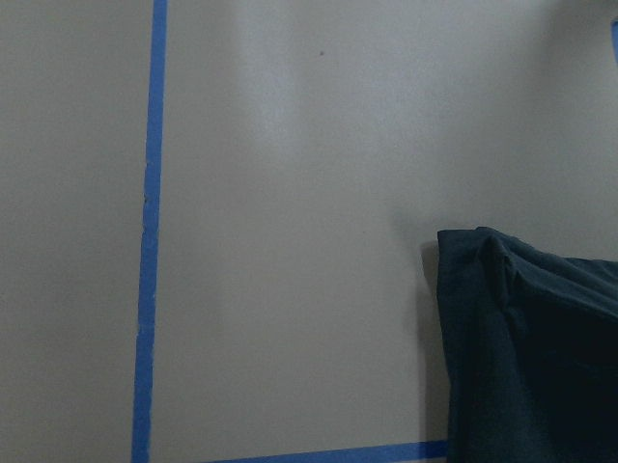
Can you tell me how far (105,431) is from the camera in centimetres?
25.5

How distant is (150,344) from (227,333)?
0.05m

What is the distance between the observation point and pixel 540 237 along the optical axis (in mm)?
340

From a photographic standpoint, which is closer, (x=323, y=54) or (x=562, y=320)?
(x=562, y=320)

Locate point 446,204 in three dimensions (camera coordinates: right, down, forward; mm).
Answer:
(102, -22, 333)

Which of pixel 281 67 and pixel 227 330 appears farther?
pixel 281 67

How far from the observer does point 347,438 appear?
0.28m

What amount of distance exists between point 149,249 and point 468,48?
30.1 cm

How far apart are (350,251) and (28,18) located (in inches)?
11.03

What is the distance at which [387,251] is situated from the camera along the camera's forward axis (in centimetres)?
31.5

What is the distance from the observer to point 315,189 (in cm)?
31.8

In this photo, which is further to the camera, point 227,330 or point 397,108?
point 397,108

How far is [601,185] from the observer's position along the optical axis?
0.36m

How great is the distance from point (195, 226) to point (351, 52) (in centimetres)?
18.6

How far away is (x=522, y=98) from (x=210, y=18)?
25.9cm

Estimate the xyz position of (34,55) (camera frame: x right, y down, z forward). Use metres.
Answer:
(-0.190, -0.124, 0.309)

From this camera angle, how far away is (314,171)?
0.32 m

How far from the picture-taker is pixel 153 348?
27.1 cm

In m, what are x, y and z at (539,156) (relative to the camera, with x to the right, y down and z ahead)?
(0.184, -0.062, 0.360)

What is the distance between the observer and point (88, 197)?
0.29 metres

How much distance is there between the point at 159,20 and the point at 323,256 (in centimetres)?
21.2
